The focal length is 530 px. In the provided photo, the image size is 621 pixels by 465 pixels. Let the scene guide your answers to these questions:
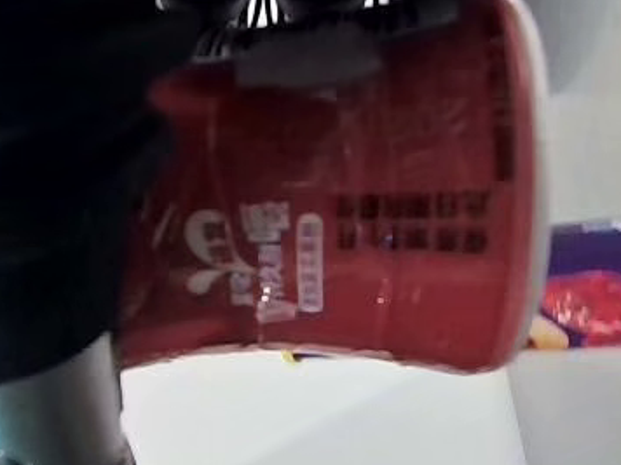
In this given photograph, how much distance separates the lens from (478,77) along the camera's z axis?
0.272 feet

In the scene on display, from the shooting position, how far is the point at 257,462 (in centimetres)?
74.3

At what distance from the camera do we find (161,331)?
0.085m

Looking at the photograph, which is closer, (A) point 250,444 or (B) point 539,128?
(B) point 539,128

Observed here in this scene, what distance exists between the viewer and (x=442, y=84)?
8.3cm

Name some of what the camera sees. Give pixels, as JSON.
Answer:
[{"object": "red tub", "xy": [348, 220]}]

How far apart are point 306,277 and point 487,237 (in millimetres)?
28

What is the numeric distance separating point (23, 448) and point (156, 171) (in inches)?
1.83

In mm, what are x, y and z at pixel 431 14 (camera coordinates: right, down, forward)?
(17, -32, 85)

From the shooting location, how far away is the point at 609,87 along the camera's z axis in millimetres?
392

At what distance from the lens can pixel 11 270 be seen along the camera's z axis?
5.6cm

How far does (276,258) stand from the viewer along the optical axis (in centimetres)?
8.5

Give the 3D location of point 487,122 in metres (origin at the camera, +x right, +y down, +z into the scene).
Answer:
(0.025, -0.016, 0.083)

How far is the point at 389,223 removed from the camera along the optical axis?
86 mm

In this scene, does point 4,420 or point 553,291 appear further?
point 553,291

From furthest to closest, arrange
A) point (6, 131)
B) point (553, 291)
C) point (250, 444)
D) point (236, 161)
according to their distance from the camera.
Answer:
point (250, 444) → point (553, 291) → point (236, 161) → point (6, 131)
